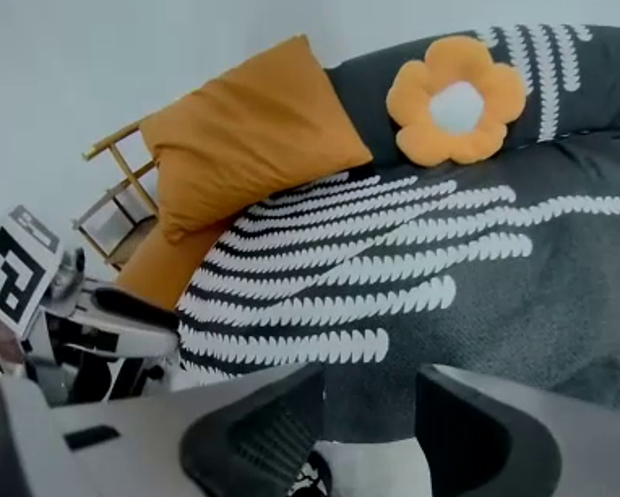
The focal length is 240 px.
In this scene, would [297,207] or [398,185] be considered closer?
[398,185]

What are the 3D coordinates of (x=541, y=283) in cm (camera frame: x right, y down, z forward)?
(29.1, 4.7, 22.3)

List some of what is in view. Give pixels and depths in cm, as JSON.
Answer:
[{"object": "big orange pillow", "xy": [254, 140], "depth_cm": 52.0}, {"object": "orange flower cushion", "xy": [458, 103], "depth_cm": 40.3}]

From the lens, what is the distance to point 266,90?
51.7 cm

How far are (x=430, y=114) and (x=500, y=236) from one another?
1.034 feet

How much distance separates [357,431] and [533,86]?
0.75 m

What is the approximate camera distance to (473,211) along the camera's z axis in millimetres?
355

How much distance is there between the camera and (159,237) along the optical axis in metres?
0.57

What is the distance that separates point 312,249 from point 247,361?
23.2cm

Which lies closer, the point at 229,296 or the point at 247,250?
the point at 229,296

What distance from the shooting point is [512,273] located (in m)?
0.26

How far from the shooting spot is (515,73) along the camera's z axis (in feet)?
1.06

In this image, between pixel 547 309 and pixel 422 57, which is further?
pixel 422 57

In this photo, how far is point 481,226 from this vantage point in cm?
32.7

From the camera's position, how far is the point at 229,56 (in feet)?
2.04

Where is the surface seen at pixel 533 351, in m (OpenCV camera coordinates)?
(0.243, 0.121, 0.190)

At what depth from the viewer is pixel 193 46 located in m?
0.62

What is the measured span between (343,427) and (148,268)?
20.27 inches
